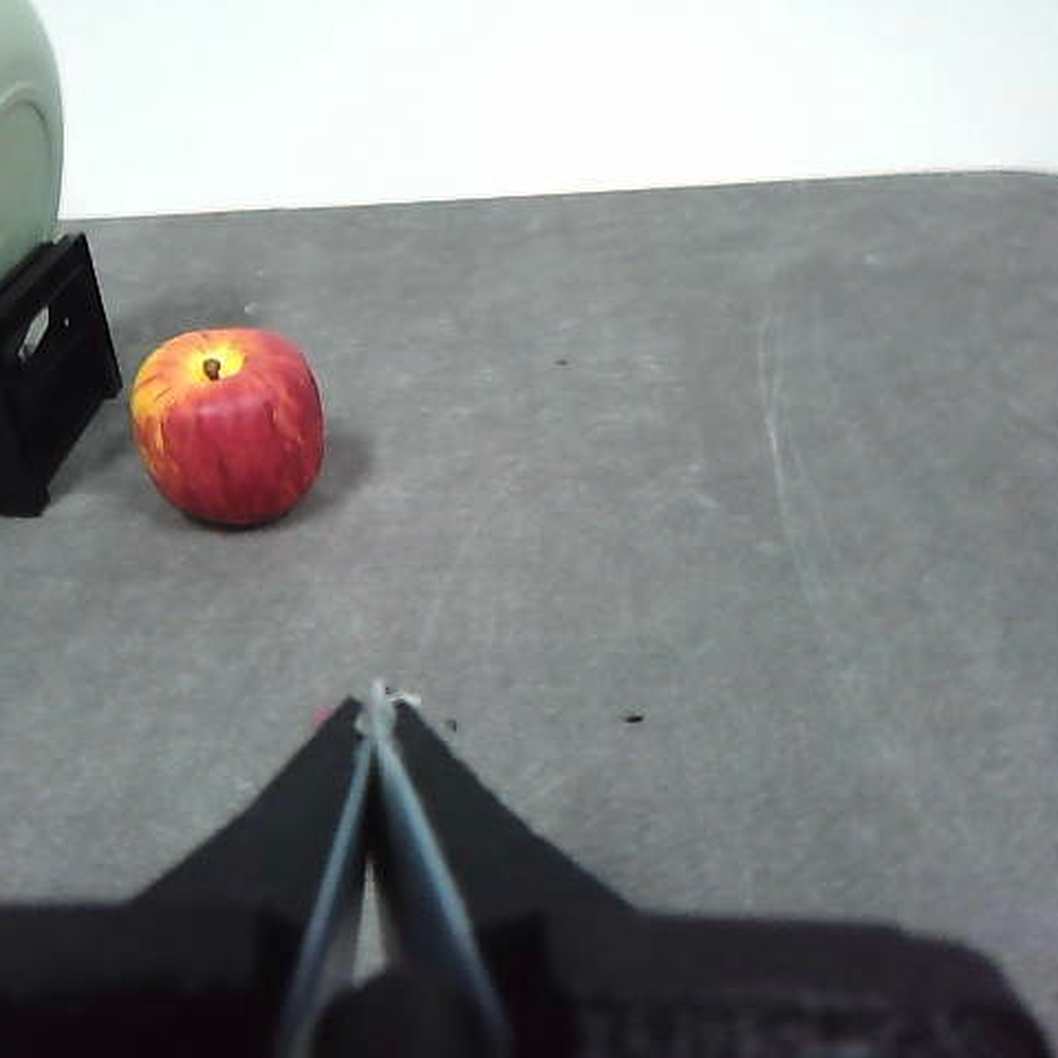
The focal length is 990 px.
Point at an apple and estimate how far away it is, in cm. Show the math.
Position in the image: (223, 402)
Opposite edges: (227, 329), (227, 523)
Size in the image = 523 - 329 = 194 px
Real size ~ 7.3 cm
Distance from the camera = focal length * real size / size in the image = 990 * 7.3 / 194 = 37.3 cm
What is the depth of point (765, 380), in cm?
45.2
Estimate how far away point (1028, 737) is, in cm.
27.0
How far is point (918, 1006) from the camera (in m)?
0.05
